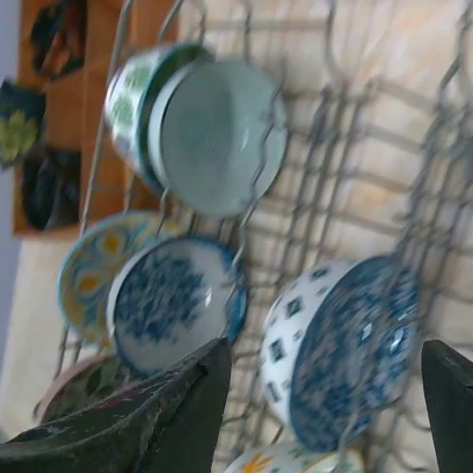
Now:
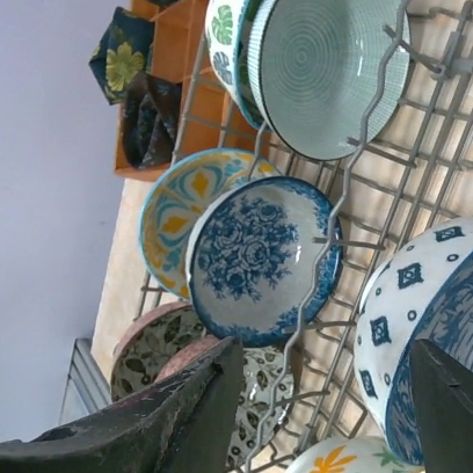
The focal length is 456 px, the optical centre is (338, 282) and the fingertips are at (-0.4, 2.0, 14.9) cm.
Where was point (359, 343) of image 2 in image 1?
[264, 362]
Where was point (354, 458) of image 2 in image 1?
[272, 458]
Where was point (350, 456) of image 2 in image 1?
[269, 456]
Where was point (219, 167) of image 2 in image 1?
[128, 229]
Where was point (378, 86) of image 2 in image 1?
[261, 157]
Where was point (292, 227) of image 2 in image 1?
[200, 276]
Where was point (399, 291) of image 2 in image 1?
[287, 319]
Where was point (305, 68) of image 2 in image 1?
[198, 142]
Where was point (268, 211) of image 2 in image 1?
[177, 264]
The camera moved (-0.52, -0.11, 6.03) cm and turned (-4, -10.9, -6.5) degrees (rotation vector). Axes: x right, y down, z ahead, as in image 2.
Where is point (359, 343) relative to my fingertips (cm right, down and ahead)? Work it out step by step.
Same point in image 1: (264, 362)
Lens distortion: small
With the camera's turn undone = (264, 362) rotated by (4, 10.9, 6.5) degrees = (345, 325)
Shift in y = 325 - 343 = -18 px
Pixels from centre = 325 - 282 = 43 px
Depth = (focal length · move down - pixels from centre · move ahead) / shift = (456 · (-0.11) - 43 · 6.03) / (-18) = (-50.16 - 259.29) / (-18) = -309.45 / (-18) = 17.2 cm
Right of the camera = (x - centre x) · depth / focal length = (359 - 338) · 17.2 / 456 = 0.8 cm
Down from the camera = (y - centre y) · depth / focal length = (343 - 282) · 17.2 / 456 = 2.3 cm
Offset = (right, down, depth) - fingertips = (0.8, 2.3, 17.2) - (-0.4, 2.0, 14.9) = (1.2, 0.3, 2.3) cm
Between the fingers? no
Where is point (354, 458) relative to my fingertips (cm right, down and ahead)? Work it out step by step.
Same point in image 1: (272, 458)
Lens distortion: small
With the camera's turn undone = (272, 458) rotated by (4, 10.9, 6.5) degrees = (343, 417)
Shift in y = 417 - 458 = -41 px
Pixels from centre = 417 - 282 = 135 px
Depth = (focal length · move down - pixels from centre · move ahead) / shift = (456 · (-0.11) - 135 · 6.03) / (-41) = (-50.16 - 814.05) / (-41) = -864.21 / (-41) = 21.1 cm
Right of the camera = (x - centre x) · depth / focal length = (354 - 338) · 21.1 / 456 = 0.7 cm
Down from the camera = (y - centre y) · depth / focal length = (458 - 282) · 21.1 / 456 = 8.1 cm
Offset = (right, down, depth) - fingertips = (0.7, 8.1, 21.1) - (-0.4, 2.0, 14.9) = (1.1, 6.1, 6.2) cm
Between the fingers? no
